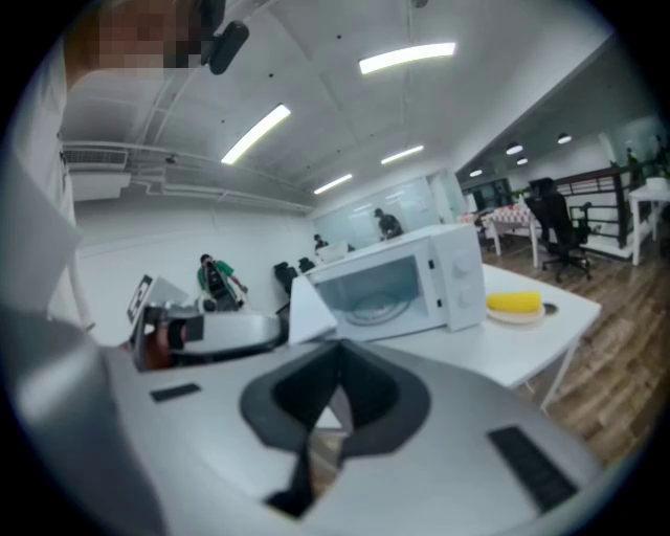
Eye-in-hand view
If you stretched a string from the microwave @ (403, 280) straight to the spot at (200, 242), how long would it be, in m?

3.327

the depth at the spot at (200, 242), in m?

2.326

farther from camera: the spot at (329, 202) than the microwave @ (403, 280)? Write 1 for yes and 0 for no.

1

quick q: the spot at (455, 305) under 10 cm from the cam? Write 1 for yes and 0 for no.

0

